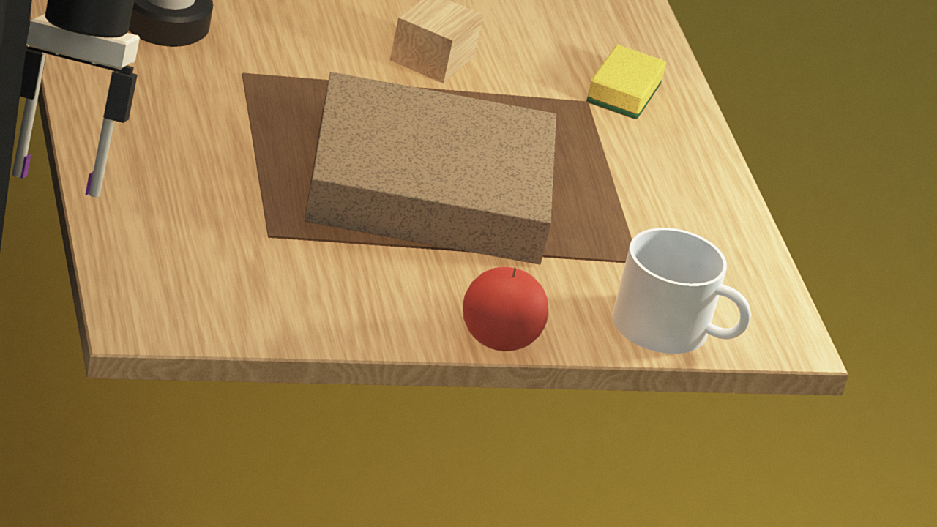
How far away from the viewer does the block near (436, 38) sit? It's roughly 324 cm from the lens.
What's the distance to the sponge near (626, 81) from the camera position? Roughly 328 cm.
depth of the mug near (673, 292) Roughly 291 cm.
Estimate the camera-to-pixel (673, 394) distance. It's roughly 395 cm from the lens.
